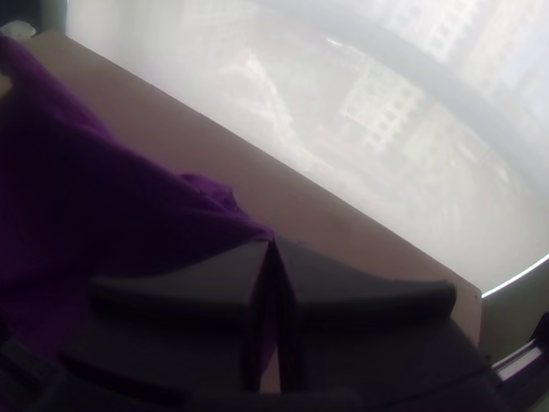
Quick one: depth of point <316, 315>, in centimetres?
That's 4.0 cm.
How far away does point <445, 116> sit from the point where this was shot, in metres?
0.384 m or so.
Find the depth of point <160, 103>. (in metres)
Depth: 0.359 m.
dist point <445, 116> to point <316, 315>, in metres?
The distance is about 0.494 m.
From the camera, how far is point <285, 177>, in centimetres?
Looks like 34.9 cm.
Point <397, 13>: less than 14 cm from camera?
No
